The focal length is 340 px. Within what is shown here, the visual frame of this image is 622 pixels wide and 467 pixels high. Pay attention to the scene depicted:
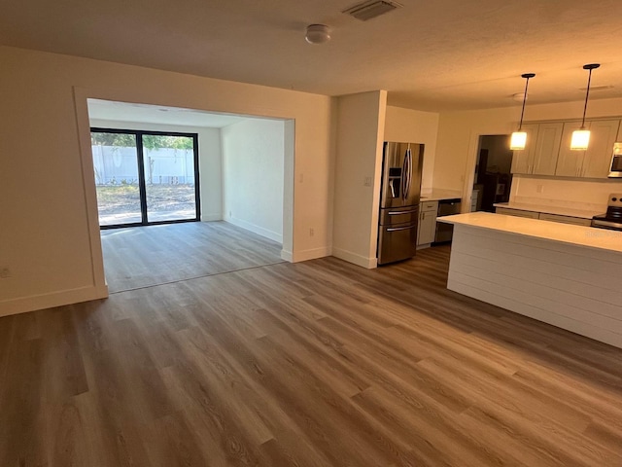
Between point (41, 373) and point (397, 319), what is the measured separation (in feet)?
9.63

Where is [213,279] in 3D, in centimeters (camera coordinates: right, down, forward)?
(-125, 59, 441)

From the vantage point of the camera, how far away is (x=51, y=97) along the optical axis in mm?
3180

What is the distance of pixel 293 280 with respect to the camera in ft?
14.5

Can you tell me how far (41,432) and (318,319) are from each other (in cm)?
215

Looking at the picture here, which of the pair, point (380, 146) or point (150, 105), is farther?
point (380, 146)

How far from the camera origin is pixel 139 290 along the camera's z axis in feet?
13.1

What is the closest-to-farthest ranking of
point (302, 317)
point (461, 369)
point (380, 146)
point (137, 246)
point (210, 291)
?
1. point (461, 369)
2. point (302, 317)
3. point (210, 291)
4. point (380, 146)
5. point (137, 246)

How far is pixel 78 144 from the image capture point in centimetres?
337

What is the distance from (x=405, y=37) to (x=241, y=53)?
141 centimetres

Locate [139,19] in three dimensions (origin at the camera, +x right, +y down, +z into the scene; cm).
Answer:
(-115, -143, 232)

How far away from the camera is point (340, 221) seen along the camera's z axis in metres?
5.43

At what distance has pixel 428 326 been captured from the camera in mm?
3270

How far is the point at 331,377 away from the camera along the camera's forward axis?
248 cm

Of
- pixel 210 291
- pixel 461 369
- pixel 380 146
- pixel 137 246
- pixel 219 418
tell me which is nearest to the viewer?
pixel 219 418

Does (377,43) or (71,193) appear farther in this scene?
(71,193)

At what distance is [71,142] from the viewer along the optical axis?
333 centimetres

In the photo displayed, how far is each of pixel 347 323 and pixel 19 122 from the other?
11.5 ft

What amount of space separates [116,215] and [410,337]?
7046 mm

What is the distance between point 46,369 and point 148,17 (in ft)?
8.40

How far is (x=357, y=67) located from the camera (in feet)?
11.1

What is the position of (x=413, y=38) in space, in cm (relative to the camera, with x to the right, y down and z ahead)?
(75, -142, 251)

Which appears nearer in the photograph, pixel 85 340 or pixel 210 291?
pixel 85 340
